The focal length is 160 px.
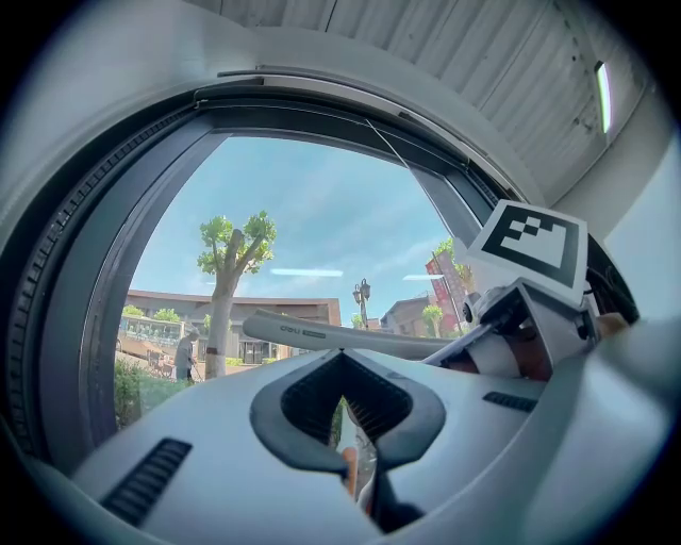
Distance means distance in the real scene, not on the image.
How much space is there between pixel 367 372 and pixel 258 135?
55.5 centimetres

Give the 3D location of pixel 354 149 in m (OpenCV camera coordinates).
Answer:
(0.041, -0.352, 0.397)

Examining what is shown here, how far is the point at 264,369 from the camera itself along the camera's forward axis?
7.1 cm

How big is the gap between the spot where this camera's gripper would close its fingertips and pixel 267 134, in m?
0.53

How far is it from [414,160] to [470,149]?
1.338ft

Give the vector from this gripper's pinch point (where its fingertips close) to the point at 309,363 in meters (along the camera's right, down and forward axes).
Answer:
(-0.025, -0.003, -0.029)

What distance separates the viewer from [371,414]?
0.07 m

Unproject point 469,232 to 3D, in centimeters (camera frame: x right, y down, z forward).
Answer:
(40.2, -12.2, 41.4)

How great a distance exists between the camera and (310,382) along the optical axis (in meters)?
0.07

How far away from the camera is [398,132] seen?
32.7 centimetres

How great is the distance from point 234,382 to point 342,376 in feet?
0.21

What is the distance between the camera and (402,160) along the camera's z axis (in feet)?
1.44

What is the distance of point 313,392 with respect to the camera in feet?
0.23

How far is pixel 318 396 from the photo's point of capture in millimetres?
75

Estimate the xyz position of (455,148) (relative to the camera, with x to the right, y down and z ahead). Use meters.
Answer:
(0.384, -0.411, 0.386)

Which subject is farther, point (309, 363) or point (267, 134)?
point (267, 134)

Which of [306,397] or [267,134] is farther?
[267,134]

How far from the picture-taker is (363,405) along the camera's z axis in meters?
0.08

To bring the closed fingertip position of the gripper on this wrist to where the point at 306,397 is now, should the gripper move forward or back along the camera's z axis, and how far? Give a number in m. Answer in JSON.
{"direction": "back", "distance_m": 0.043}

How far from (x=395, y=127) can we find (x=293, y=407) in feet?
1.76

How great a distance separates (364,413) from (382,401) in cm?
2.5

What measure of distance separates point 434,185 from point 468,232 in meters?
0.20

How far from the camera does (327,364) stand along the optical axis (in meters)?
0.08
